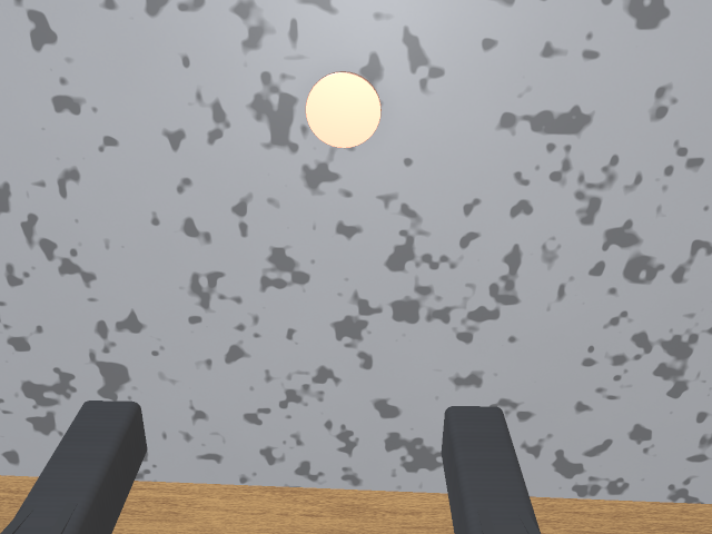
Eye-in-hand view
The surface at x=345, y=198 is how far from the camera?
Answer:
21.1 centimetres
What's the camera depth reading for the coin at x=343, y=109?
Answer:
19.6 centimetres
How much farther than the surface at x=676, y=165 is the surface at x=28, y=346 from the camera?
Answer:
3.6 centimetres
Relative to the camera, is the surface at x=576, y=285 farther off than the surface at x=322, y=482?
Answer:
No
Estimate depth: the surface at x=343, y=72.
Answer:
19.1 centimetres
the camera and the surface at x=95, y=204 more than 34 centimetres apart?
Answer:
No
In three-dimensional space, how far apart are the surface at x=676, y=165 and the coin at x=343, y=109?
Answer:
10.3 centimetres
